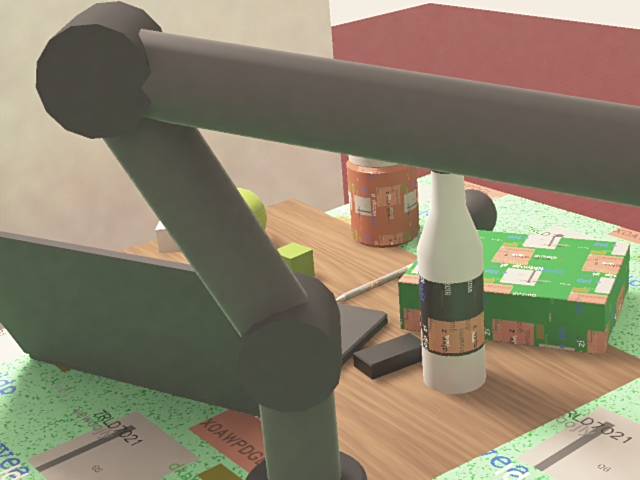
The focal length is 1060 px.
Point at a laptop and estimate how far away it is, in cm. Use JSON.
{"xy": [133, 319], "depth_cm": 95.5}
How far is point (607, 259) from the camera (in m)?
1.118
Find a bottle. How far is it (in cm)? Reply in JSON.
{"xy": [451, 291], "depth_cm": 96.1}
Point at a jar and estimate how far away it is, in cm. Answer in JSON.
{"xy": [382, 202], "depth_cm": 130.9}
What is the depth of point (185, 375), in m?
0.996
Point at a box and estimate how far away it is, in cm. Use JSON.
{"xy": [542, 290], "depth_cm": 106.2}
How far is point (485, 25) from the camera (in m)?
6.435
